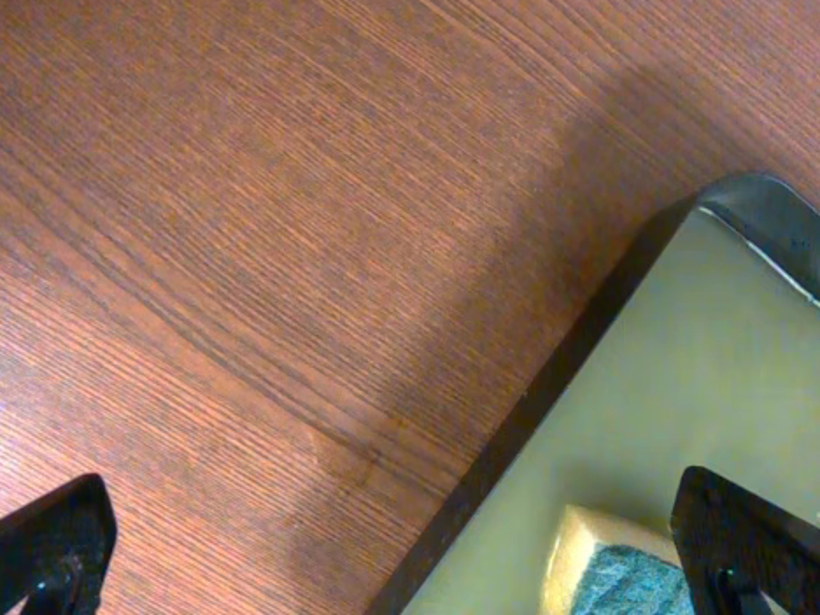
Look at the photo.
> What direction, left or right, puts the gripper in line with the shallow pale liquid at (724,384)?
Right
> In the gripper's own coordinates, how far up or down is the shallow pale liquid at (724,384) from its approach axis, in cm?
Down: 6.6 cm
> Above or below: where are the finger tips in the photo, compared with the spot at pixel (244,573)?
Above
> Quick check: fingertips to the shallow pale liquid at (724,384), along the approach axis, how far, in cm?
13.0 cm
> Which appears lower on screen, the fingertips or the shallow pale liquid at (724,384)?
The fingertips
